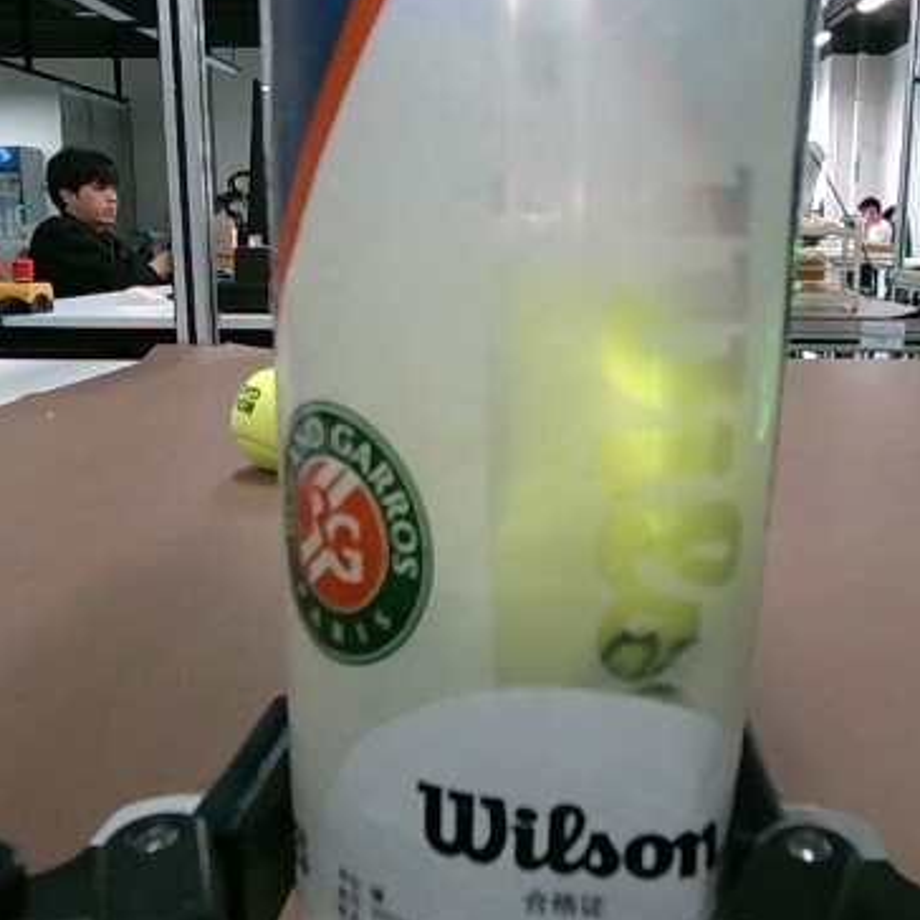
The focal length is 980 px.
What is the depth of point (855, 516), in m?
0.544
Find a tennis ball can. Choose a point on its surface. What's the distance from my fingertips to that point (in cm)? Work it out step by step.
Where the fingertips would meet: at (507, 785), depth ~ 16.4 cm
Tennis ball can: at (542, 1), depth ~ 9.1 cm
Forward = object depth - fingertip depth = 9.1 - 16.4 = -7.3 cm
Right of the fingertips ~ 0.8 cm
Down from the fingertips ~ -10.1 cm
Total distance = sqrt(forward**2 + right**2 + down**2) = sqrt((-7.3)**2 + 0.8**2 + (-10.1)**2) = 12.5 cm
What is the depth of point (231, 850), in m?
0.124
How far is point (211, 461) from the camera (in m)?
0.649
